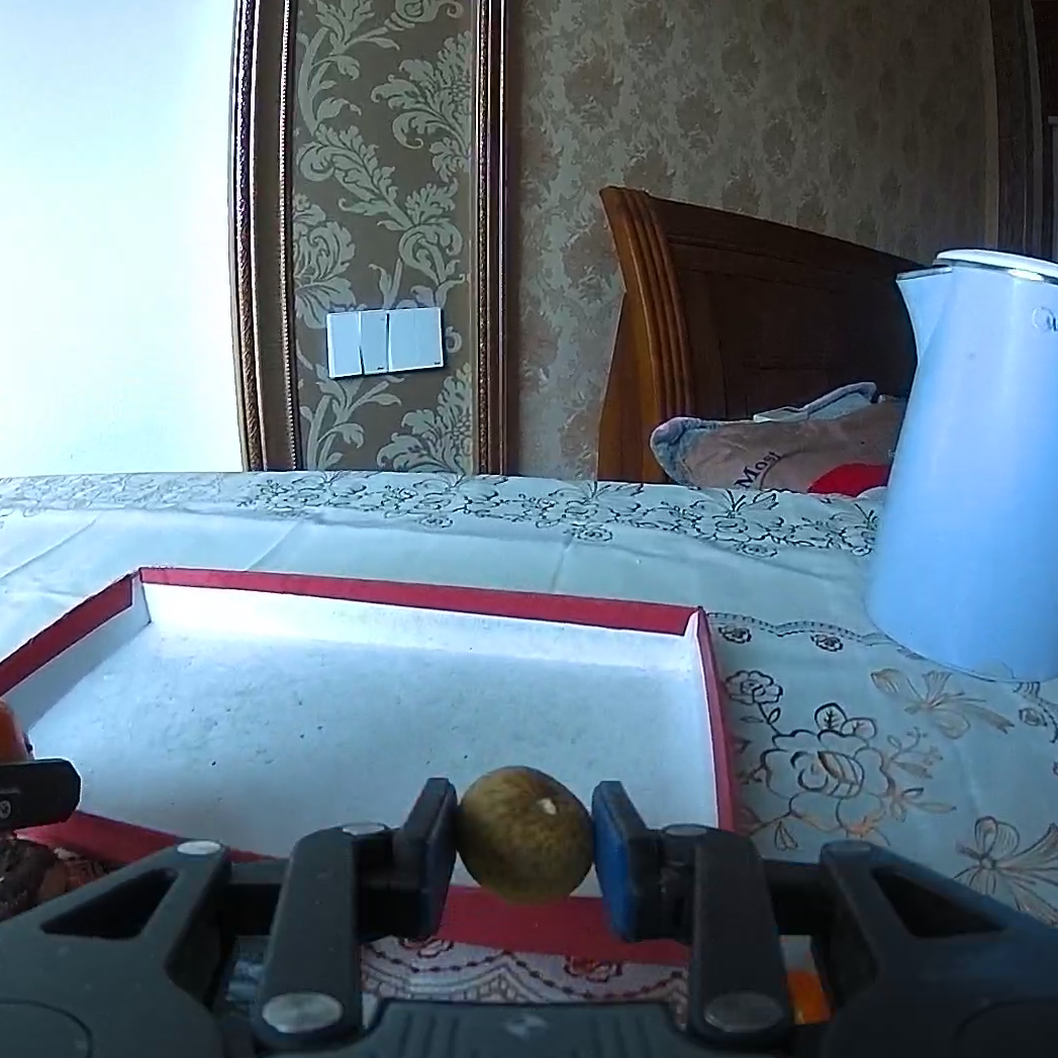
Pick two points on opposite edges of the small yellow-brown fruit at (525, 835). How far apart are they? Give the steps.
Real size: about 2.4 cm
Endpoints: (525, 767), (525, 902)
Size in the image = 902 - 767 = 135 px
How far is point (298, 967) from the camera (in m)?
0.063
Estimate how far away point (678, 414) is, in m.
1.222
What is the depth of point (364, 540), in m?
0.525
